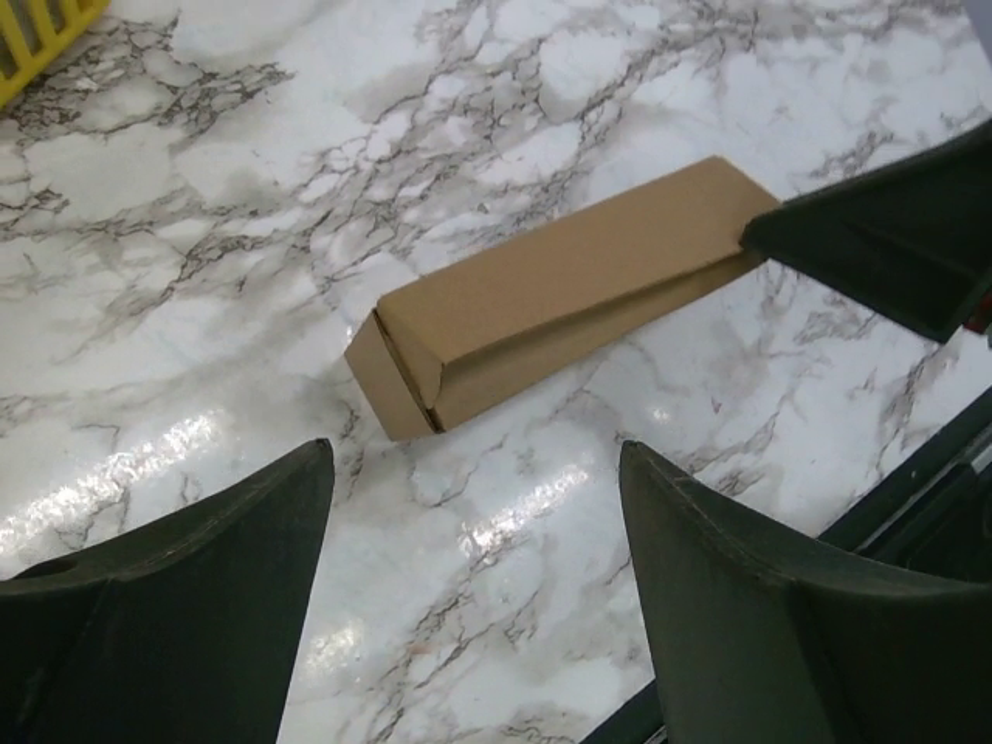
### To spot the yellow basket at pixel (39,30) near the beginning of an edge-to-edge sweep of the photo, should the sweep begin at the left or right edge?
Left.

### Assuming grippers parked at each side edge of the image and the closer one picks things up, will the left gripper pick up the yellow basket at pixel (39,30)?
Yes.

